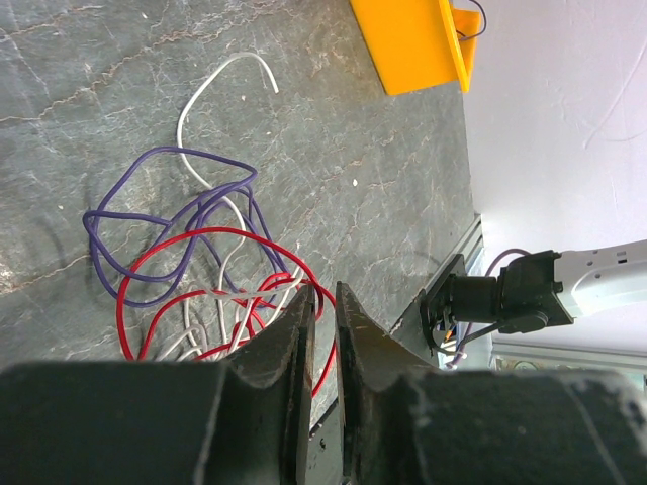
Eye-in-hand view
Prompt: Please tell me the depth of the spot at pixel (x=280, y=221) as seen from the camera. Use millimeters. Answer in a sentence.
Response: In camera coordinates, the spot at pixel (x=280, y=221) has a depth of 247 mm.

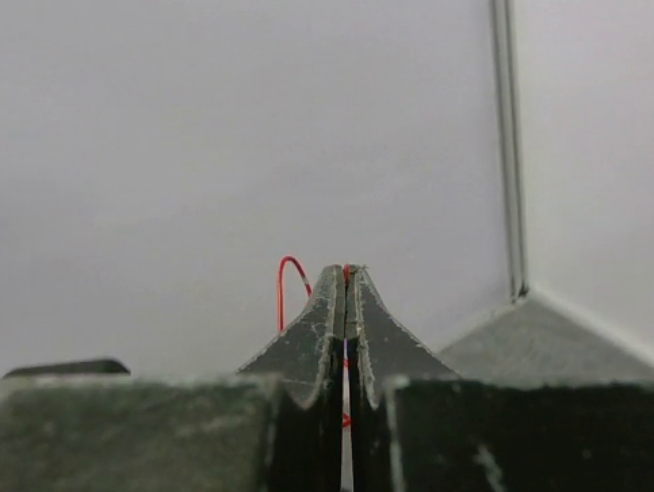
Prompt: Please tell me the depth of the spot at pixel (x=501, y=197) as seen from the camera. Use millimeters. Answer in a sentence.
Response: In camera coordinates, the spot at pixel (x=501, y=197) has a depth of 1011 mm.

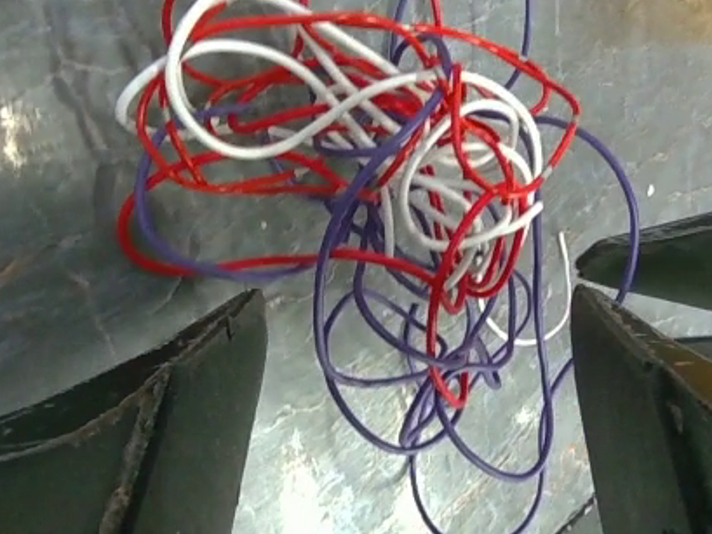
Prompt: Please tell me the depth of the spot at pixel (x=91, y=414) as seen from the camera. Use millimeters. Answer in a sentence.
Response: In camera coordinates, the spot at pixel (x=91, y=414) has a depth of 87 mm.

